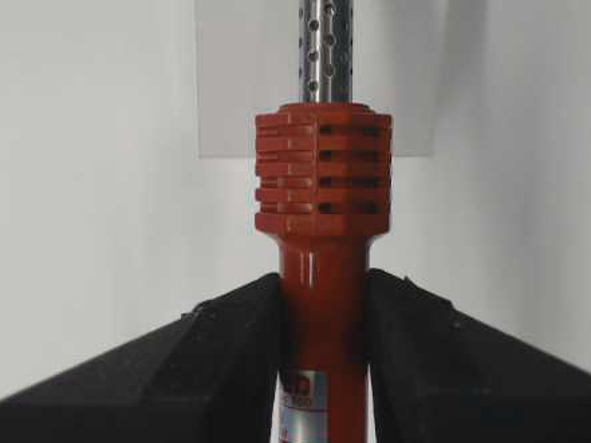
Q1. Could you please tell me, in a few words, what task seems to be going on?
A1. Gripping or handling a tool

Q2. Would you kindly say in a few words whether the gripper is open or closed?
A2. Closed around an object

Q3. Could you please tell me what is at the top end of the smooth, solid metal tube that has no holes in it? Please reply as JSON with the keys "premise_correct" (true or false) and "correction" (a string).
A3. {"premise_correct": false, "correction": "The metal tube is not solid; it is perforated with many small holes, and its top end is out of view."}

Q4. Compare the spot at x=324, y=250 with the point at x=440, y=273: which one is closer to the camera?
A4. The spot at x=324, y=250.

